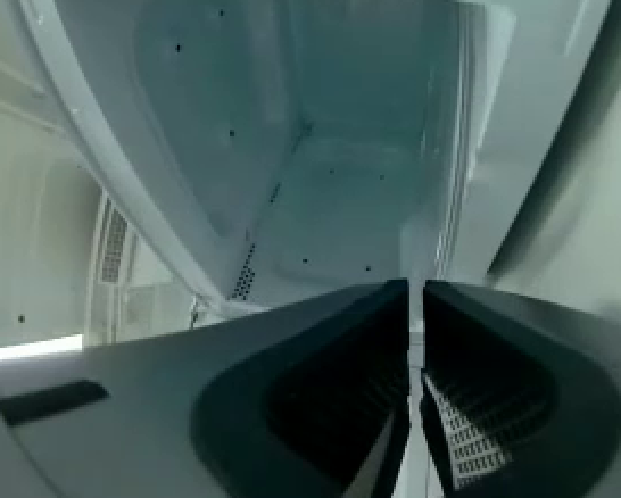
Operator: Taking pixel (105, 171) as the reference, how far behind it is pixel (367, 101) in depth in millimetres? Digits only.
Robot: 198
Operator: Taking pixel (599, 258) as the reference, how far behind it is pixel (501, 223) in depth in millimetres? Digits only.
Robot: 44
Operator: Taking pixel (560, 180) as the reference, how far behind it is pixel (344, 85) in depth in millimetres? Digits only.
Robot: 257
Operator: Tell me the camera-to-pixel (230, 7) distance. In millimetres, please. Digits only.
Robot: 263
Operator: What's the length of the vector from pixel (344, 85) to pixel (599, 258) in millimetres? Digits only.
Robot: 358
